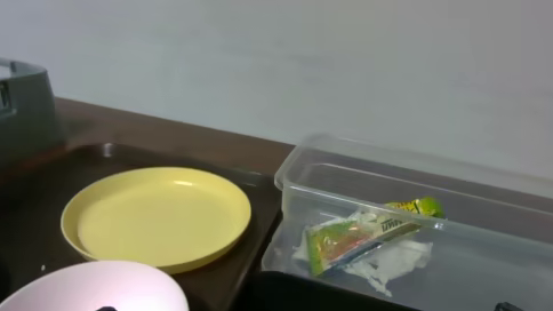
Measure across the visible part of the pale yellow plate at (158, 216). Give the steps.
Actual span ≈ 18.1 cm
Edge pixels: (62, 220), (248, 220)
Apparent span = 248 - 62 = 186 px
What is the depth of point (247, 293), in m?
0.30
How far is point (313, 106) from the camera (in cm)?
58.5
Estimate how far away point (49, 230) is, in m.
0.37
